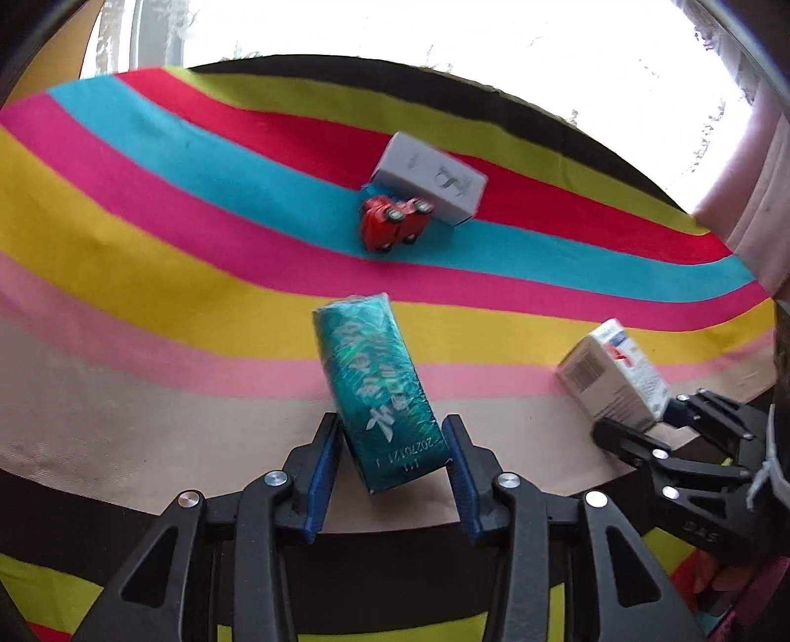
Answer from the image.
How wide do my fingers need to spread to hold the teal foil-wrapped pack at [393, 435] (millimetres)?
28
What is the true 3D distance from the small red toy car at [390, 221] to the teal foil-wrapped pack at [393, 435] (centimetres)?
14
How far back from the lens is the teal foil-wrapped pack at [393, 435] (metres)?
0.09
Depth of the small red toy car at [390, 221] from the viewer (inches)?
7
